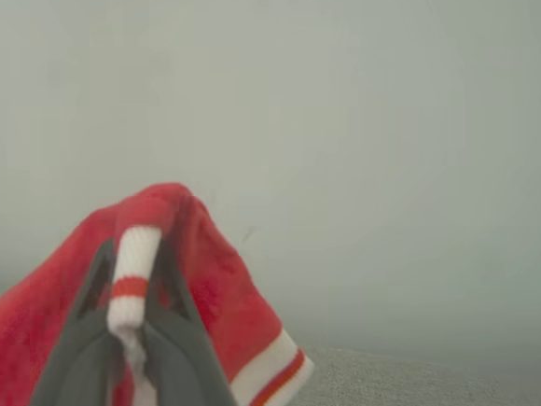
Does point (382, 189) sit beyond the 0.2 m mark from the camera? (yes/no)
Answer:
Yes
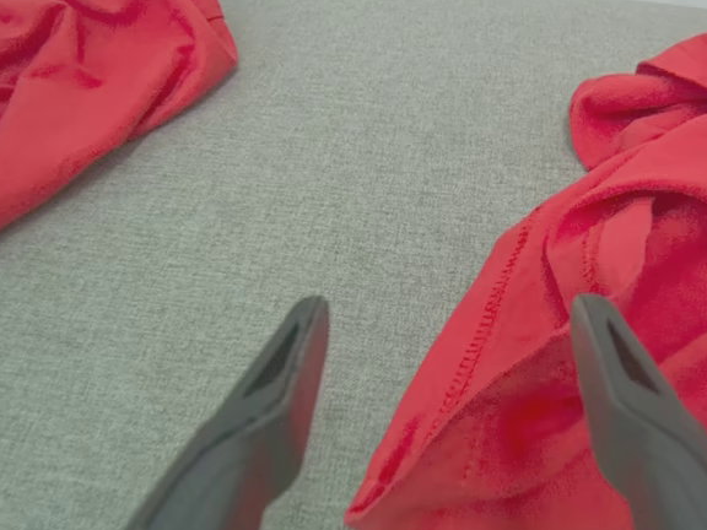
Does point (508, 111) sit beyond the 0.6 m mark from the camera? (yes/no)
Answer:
No
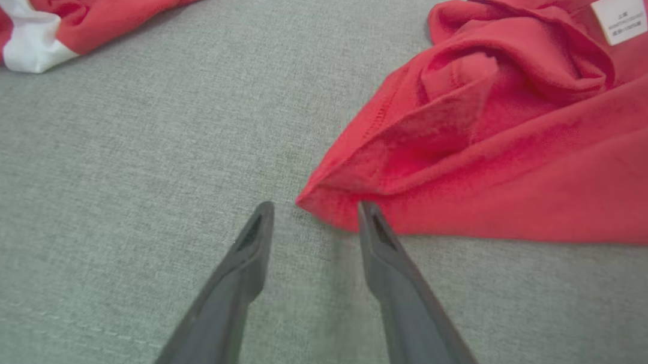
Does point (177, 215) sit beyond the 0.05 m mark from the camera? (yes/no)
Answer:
Yes
